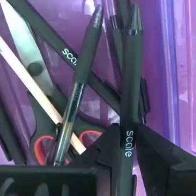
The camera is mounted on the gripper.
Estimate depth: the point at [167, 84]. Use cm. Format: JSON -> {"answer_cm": 13.6}
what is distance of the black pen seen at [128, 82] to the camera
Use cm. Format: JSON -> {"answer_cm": 9.1}
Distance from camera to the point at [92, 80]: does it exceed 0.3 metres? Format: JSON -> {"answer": false}
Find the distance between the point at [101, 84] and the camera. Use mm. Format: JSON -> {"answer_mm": 136}
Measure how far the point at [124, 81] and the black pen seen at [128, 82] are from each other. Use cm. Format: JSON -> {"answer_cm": 0.3}
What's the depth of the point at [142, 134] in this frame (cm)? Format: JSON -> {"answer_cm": 8.6}
